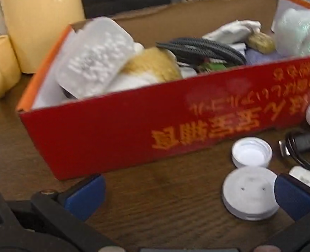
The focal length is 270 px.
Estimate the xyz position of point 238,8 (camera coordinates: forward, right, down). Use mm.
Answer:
(358, 123, -177)

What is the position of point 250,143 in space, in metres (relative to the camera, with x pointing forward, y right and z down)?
(0.196, 0.073, 0.014)

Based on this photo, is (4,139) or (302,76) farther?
(4,139)

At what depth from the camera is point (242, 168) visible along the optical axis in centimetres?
17.6

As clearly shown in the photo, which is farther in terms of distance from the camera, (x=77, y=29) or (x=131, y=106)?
(x=77, y=29)

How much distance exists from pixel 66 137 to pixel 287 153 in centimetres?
16.0

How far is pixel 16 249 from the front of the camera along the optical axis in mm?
60

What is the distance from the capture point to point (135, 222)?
0.170m

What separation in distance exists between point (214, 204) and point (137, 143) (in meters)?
0.069

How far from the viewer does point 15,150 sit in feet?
0.834

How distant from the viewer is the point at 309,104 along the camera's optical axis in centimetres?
19.6

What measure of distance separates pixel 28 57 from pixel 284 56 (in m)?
0.370

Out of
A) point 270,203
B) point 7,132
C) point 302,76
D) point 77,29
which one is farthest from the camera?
point 77,29

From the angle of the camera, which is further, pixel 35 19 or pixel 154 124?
pixel 35 19

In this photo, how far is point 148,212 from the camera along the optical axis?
0.574 feet

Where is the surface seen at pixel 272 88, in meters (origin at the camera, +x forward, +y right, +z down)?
(0.179, 0.085, -0.027)

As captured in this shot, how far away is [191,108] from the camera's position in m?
0.179

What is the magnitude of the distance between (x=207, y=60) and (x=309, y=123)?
4.18 inches

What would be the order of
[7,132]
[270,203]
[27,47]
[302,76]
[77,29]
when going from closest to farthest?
[270,203]
[302,76]
[7,132]
[77,29]
[27,47]

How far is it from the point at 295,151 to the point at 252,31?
15.3cm

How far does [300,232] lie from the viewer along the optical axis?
0.213ft

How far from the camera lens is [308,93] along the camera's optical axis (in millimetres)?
187

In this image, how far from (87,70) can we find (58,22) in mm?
236
